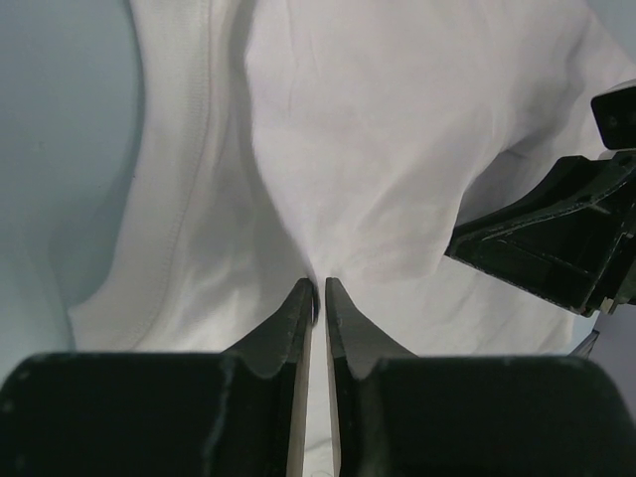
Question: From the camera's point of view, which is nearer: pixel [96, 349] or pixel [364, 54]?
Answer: Pixel [96, 349].

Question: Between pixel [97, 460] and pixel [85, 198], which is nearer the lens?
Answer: Pixel [97, 460].

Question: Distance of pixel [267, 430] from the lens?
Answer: ~5.4 cm.

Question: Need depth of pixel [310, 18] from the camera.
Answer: ~14.5 cm.

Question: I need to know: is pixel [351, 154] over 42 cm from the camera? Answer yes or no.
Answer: No.

